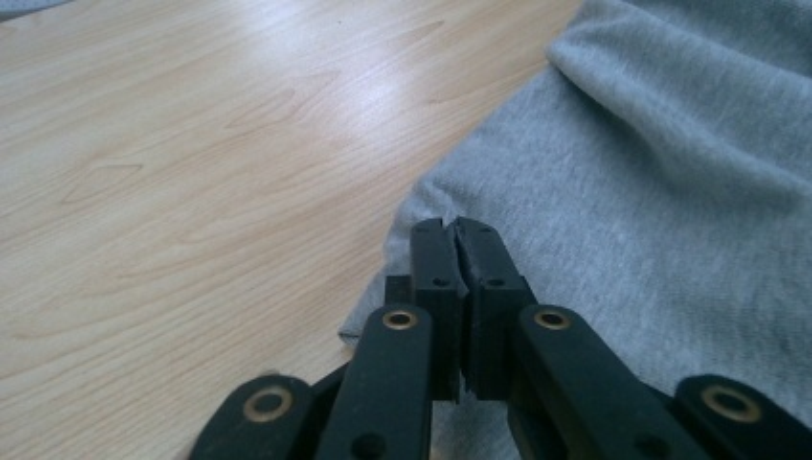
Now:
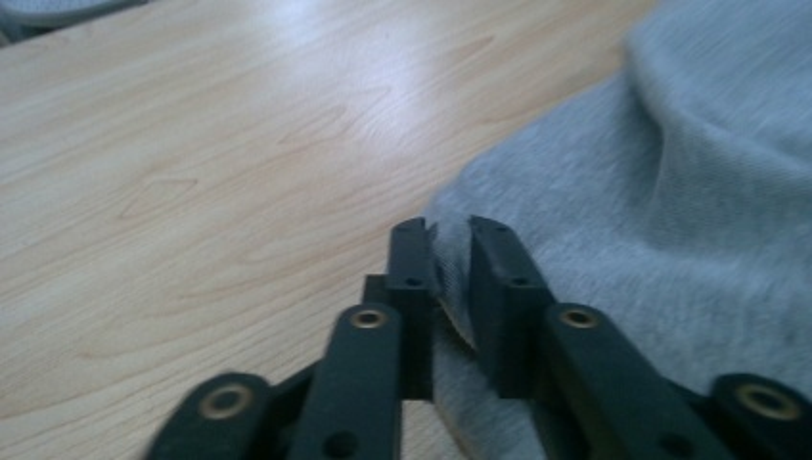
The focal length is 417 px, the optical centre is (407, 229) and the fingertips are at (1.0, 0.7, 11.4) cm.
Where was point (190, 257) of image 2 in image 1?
[131, 239]
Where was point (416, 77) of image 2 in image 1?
[366, 61]
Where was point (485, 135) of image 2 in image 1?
[430, 114]
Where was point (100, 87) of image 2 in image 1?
[47, 76]
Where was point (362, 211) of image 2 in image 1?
[305, 190]
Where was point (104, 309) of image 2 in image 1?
[42, 291]
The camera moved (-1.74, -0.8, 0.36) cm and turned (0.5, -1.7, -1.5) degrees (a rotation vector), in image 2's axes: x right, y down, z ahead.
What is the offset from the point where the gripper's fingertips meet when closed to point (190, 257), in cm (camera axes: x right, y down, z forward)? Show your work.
Same point in image 1: (131, 239)
Lens distortion: small
Corrected for the turn = (131, 239) rotated by (-0.5, 1.7, 1.5) degrees = (148, 235)
Parallax in x = 148 - 190 = -42 px
Pixels from centre = 148 - 407 = -259 px
Depth = (focal length * move right - pixels from centre * move ahead) / parallax = (417 * (-1.74) - (-259) * 0.36) / (-42) = (-725.58 - (-93.24)) / (-42) = -632.34 / (-42) = 15.1 cm
Right of the camera = (x - centre x) * depth / focal length = (190 - 407) * 15.1 / 417 = -7.9 cm
Down from the camera = (y - centre y) * depth / focal length = (257 - 229) * 15.1 / 417 = 1.0 cm
From the fingertips = (right, down, depth) - fingertips = (-7.9, 1.0, 15.1) - (1.0, 0.7, 11.4) = (-8.9, 0.3, 3.7) cm
Between the fingers? no
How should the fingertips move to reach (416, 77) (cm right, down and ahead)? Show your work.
Same point in image 1: (366, 61)
Lens distortion: small
Corrected for the turn = (366, 61) rotated by (-0.5, 1.7, 1.5) degrees = (383, 65)
Parallax in x = 383 - 416 = -33 px
Pixels from centre = 383 - 407 = -24 px
Depth = (focal length * move right - pixels from centre * move ahead) / parallax = (417 * (-1.74) - (-24) * 0.36) / (-33) = (-725.58 - (-8.64)) / (-33) = -716.94 / (-33) = 21.7 cm
Right of the camera = (x - centre x) * depth / focal length = (416 - 407) * 21.7 / 417 = 0.5 cm
Down from the camera = (y - centre y) * depth / focal length = (77 - 229) * 21.7 / 417 = -7.9 cm
From the fingertips = (right, down, depth) - fingertips = (0.5, -7.9, 21.7) - (1.0, 0.7, 11.4) = (-0.5, -8.6, 10.3) cm
Between the fingers? no
